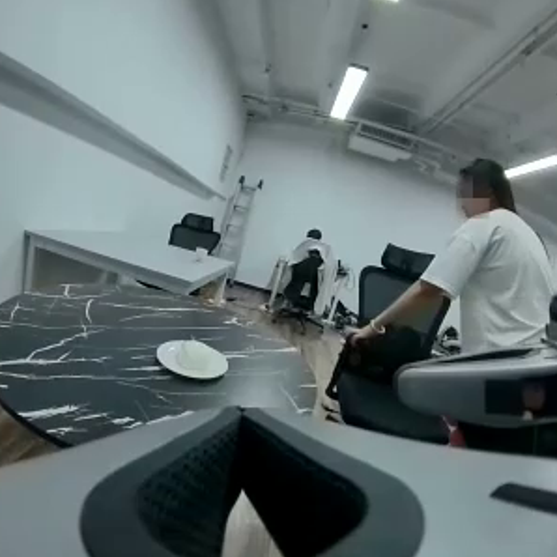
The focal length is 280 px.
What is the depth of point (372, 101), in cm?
349.9
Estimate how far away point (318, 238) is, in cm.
352.1
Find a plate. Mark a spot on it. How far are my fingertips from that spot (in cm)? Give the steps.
Where the fingertips would meet: pixel (259, 405), depth ≈ 11.0 cm
Plate: pixel (191, 361), depth ≈ 56.8 cm
Ahead = object depth − fingertip depth = 56.8 − 11.0 = 45.8 cm
Right of the fingertips ≈ -10.9 cm
Down from the fingertips ≈ 12.5 cm
Distance = √(ahead² + right² + down²) = √(45.8² + (-10.9)² + 12.5²) = 48.7 cm
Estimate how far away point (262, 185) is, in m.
4.80
